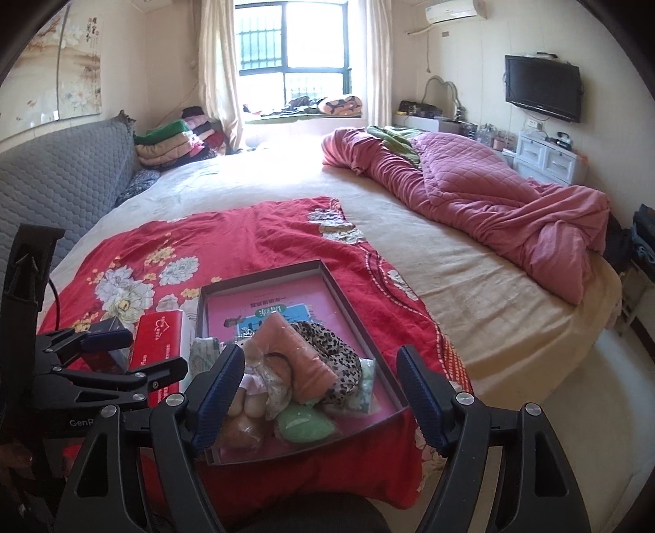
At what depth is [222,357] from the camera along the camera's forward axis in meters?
0.101

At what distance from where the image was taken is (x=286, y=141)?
8.630 ft

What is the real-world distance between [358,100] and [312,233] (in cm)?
289.3

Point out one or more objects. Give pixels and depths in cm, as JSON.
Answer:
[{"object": "red floral blanket", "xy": [246, 238], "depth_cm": 60.2}, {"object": "tray", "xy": [327, 301], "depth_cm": 41.7}]

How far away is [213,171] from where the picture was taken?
1.266 metres

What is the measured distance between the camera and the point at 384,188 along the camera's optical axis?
0.878 metres

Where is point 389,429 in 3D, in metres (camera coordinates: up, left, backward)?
(-0.168, -0.076, -0.245)

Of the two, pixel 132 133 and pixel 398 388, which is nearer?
pixel 398 388

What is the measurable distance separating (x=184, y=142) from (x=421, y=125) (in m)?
2.420

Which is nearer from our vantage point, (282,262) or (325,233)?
(282,262)

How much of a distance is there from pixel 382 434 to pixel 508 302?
34.8cm

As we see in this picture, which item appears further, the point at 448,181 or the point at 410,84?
the point at 410,84

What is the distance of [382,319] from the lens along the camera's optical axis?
1.234ft

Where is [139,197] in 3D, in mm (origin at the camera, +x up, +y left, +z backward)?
(458, 998, -1060)

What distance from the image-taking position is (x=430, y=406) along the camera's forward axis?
7.4 centimetres

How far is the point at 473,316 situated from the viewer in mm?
373

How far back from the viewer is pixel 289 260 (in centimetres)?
51.1

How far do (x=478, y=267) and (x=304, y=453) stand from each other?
0.489 meters
